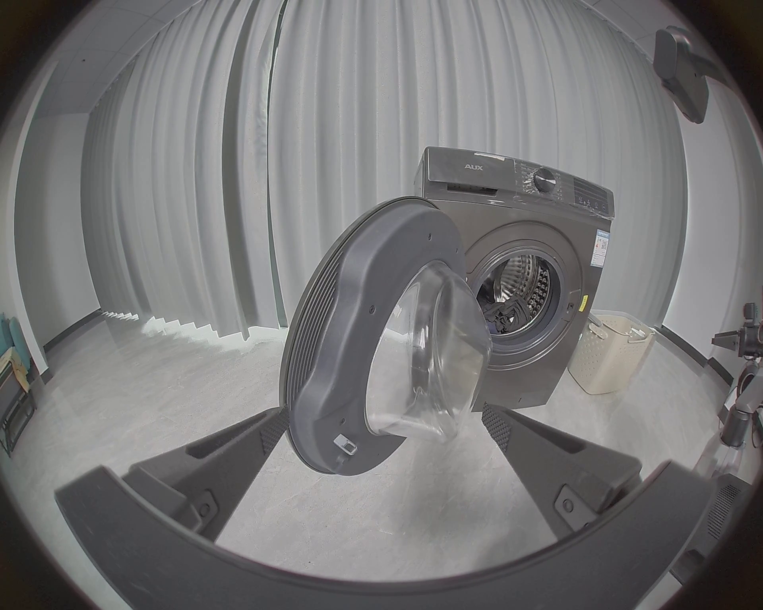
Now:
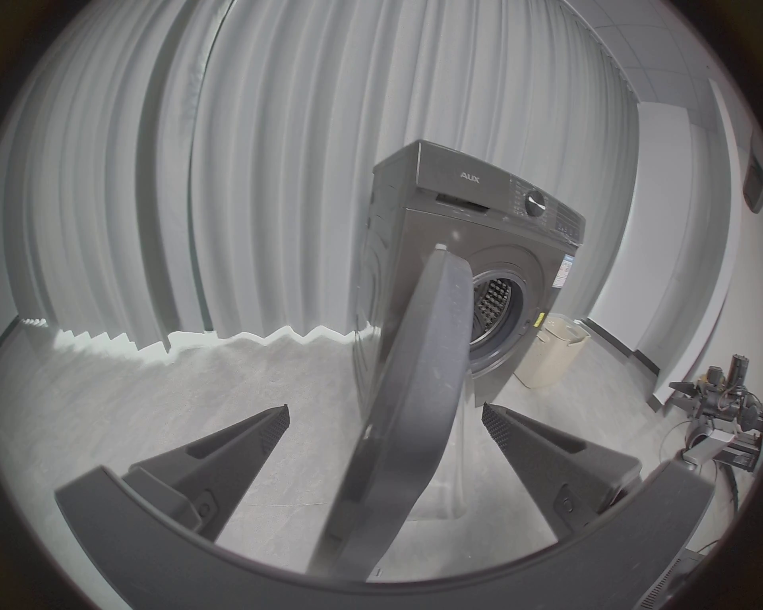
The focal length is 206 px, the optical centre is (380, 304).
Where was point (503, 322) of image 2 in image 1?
[546, 308]
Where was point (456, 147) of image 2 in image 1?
[488, 151]
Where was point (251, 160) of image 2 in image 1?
[317, 185]
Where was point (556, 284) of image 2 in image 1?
[594, 262]
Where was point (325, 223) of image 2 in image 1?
hidden
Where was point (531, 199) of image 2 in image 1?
[538, 177]
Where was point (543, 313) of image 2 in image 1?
[586, 296]
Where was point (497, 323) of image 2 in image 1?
[540, 311]
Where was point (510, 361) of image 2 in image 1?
[556, 352]
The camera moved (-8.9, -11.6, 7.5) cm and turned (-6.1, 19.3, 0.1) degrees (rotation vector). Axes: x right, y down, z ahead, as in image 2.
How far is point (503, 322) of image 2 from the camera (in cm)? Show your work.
In image 1: (546, 308)
Lens distortion: too large to triangulate
Estimated depth ≈ 62.8 cm
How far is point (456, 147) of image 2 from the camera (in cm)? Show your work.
In image 1: (488, 151)
Lens distortion: too large to triangulate
Estimated depth ≈ 71.6 cm
